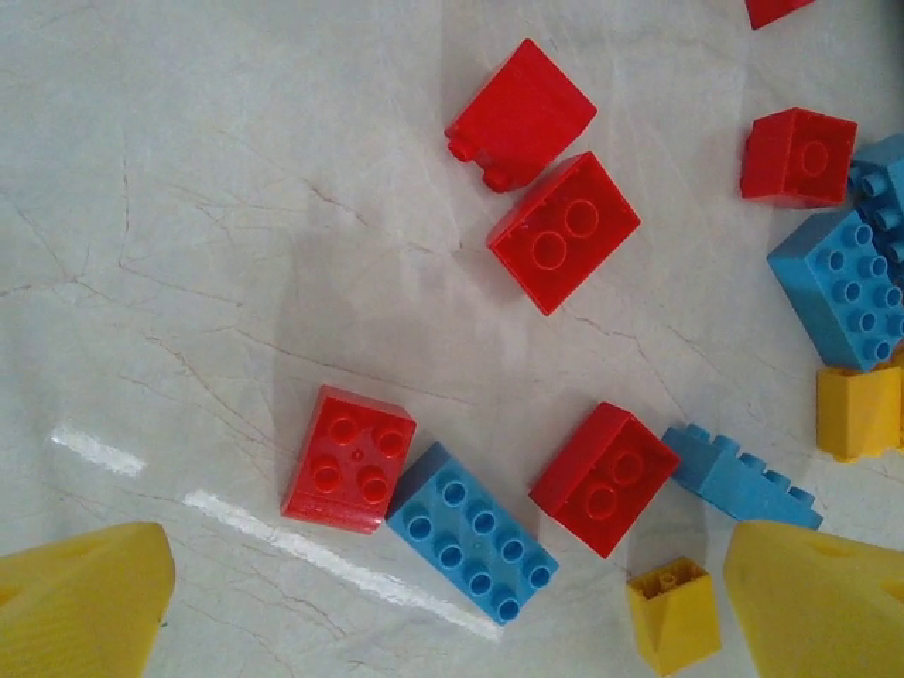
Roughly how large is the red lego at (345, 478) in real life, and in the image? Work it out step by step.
Physical size ≈ 4.5 cm
Edges: (331, 525), (371, 399)
Size in the image = √((371 − 331)² + (525 − 399)²) = 132 px
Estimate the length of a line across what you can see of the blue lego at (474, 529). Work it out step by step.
Physical size ≈ 3.0 cm
Edges: (436, 568), (499, 505)
Size in the image = √((499 − 436)² + (568 − 505)²) = 89 px
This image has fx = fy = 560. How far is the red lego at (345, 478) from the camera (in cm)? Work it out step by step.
Distance from the camera = focal length × physical size ÷ size in the image = 560 × 4.5 ÷ 132 = 19.1 cm
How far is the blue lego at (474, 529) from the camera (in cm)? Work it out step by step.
Distance from the camera = focal length × physical size ÷ size in the image = 560 × 3.0 ÷ 89 = 18.9 cm
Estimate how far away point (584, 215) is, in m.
0.190
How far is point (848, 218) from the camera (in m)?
0.222
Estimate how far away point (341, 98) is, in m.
0.182
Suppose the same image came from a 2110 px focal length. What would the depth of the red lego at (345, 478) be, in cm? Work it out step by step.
Distance from the camera = focal length × physical size ÷ size in the image = 2110 × 4.5 ÷ 132 = 71.9 cm
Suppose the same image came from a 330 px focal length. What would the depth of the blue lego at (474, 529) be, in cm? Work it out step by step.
Distance from the camera = focal length × physical size ÷ size in the image = 330 × 3.0 ÷ 89 = 11.1 cm
